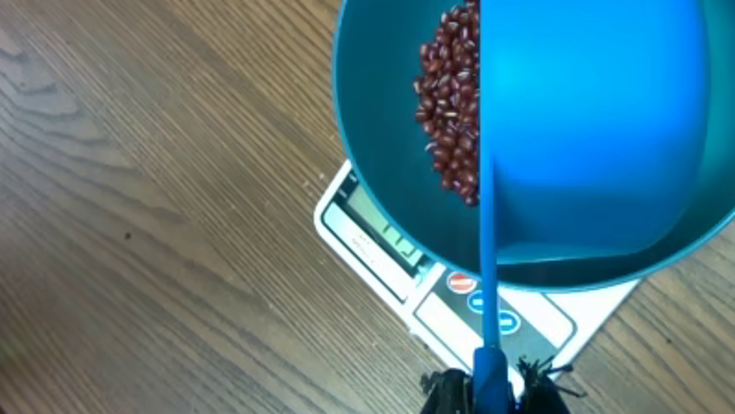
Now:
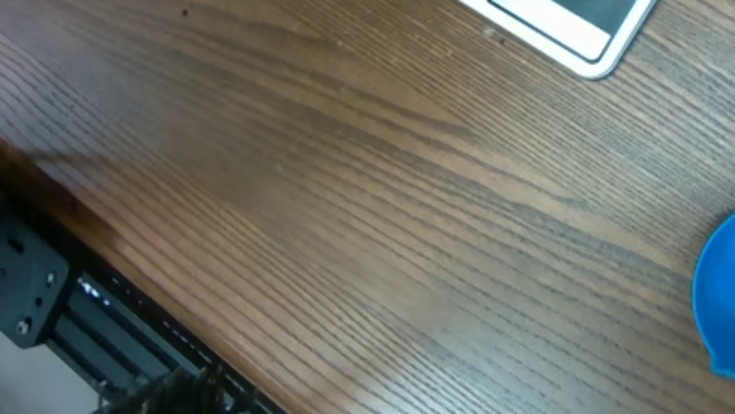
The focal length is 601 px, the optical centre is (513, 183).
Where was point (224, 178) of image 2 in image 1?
out of view
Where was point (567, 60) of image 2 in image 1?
hidden
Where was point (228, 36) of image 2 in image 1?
[165, 270]
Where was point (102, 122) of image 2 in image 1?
[32, 326]
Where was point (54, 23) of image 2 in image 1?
[3, 213]
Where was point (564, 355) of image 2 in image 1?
out of view
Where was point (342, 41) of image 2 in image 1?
[273, 304]
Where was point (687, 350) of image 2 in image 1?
out of view
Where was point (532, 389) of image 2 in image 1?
out of view
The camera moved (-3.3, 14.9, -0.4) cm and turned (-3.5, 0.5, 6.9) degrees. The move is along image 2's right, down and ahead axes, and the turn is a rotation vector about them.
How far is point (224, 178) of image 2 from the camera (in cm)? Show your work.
Match in image 1: out of view, so can't triangulate
Depth ≈ 37.4 cm
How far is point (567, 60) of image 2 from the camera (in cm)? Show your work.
Match in image 1: hidden, so can't triangulate
Depth ≈ 30.3 cm
